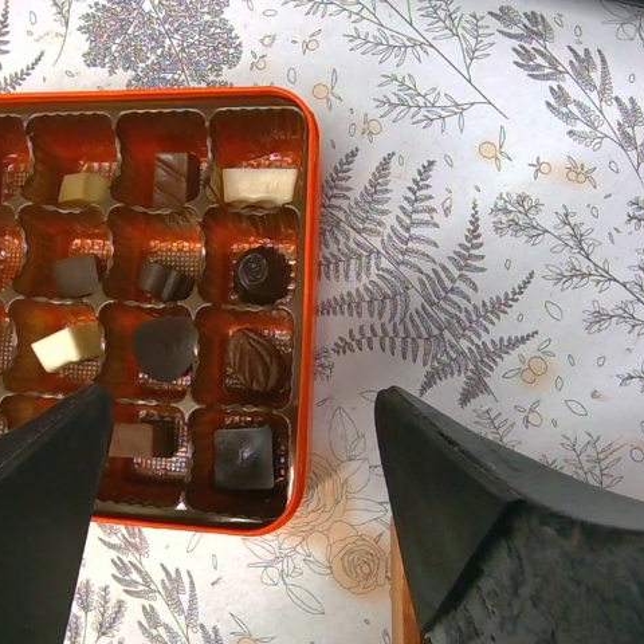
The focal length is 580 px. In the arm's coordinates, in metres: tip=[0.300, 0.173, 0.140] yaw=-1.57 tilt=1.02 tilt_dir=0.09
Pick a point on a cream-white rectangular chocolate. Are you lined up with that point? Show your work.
Cream-white rectangular chocolate: at (66, 348)
Where the gripper would land if lowered vertically: (278, 404)
Gap right in the picture ≈ -0.098 m
Gap up in the picture ≈ 0.026 m
Picture right, in the arm's axes = (cos(yaw), sin(yaw)) = (cos(-1.57), sin(-1.57)) = (0.001, -1.000)
Picture up, in the arm's axes = (-sin(yaw), cos(yaw)) = (1.000, 0.001)
Move = gap right * picture right + gap up * picture up = -0.098 * (0.001, -1.000) + 0.026 * (1.000, 0.001) = (0.026, 0.098) m
Target = tip + move = (0.300, 0.173) + (0.026, 0.098) = (0.326, 0.271) m
Distance to move = sqrt(0.026^2 + 0.098^2) = 0.101 m
Lined up (within 0.02 m)? 0.101 >= 0.02, so no
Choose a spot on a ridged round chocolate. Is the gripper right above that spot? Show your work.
Ridged round chocolate: at (256, 362)
Where the gripper would land if lowered vertically: (278, 404)
Gap right in the picture ≈ -0.013 m
Gap up in the picture ≈ 0.020 m
Picture right, in the arm's axes = (cos(yaw), sin(yaw)) = (cos(-1.57), sin(-1.57)) = (0.001, -1.000)
Picture up, in the arm's axes = (-sin(yaw), cos(yaw)) = (1.000, 0.001)
Move = gap right * picture right + gap up * picture up = -0.013 * (0.001, -1.000) + 0.020 * (1.000, 0.001) = (0.020, 0.013) m
Target = tip + move = (0.300, 0.173) + (0.020, 0.013) = (0.320, 0.186) m
Distance to move = sqrt(0.020^2 + 0.013^2) = 0.024 m
Lined up (within 0.02 m)? 0.024 >= 0.02, so no
